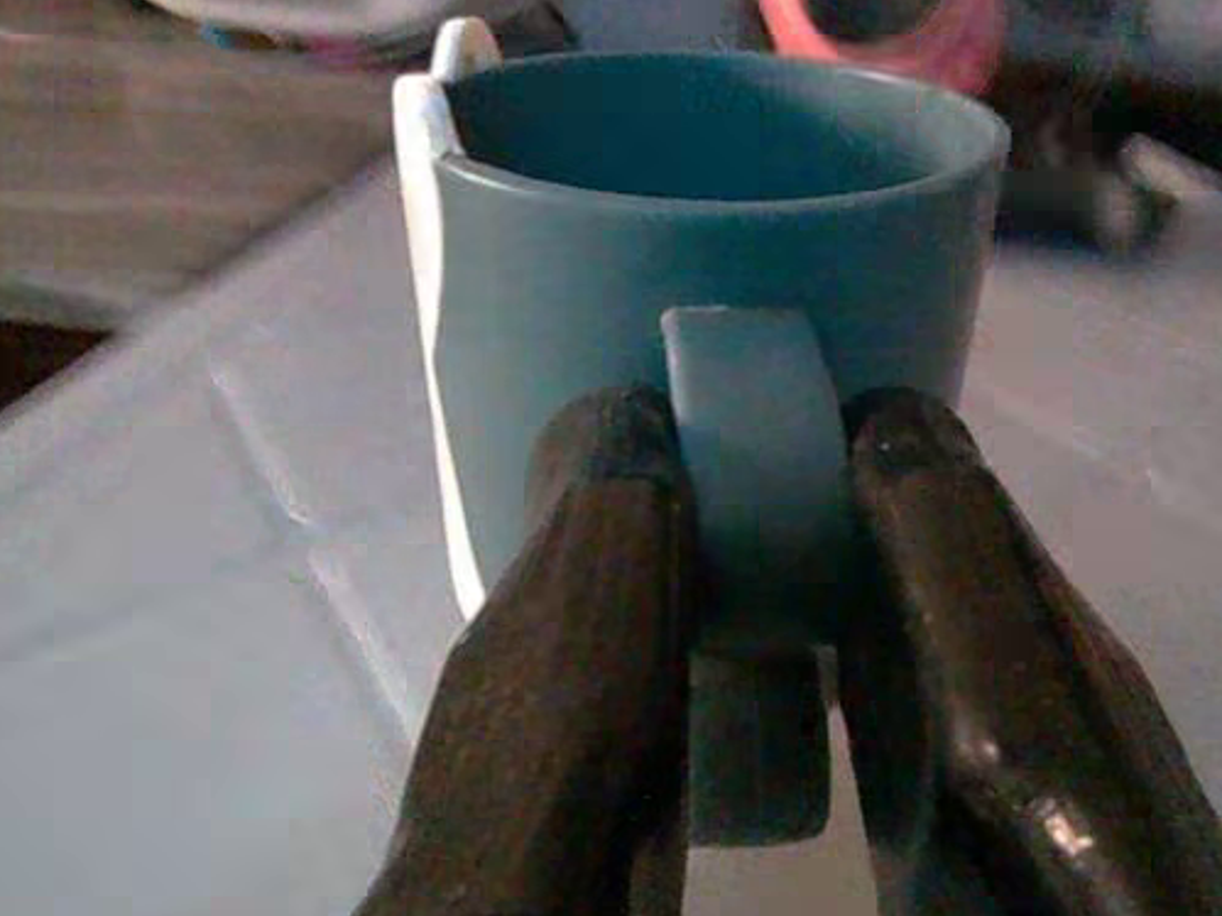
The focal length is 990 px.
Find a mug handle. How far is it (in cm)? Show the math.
Location: (755, 397)
Edge pixels: (750, 310), (780, 841)
Apparent span = √((780 - 750)² + (841 - 310)²) = 532 px
Physical span ≈ 4.9 cm
Distance = focal length × physical span / apparent span = 990 × 4.9 / 532 = 9.1 cm
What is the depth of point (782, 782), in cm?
8.7
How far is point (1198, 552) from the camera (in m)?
0.235
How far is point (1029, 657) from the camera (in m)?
0.062
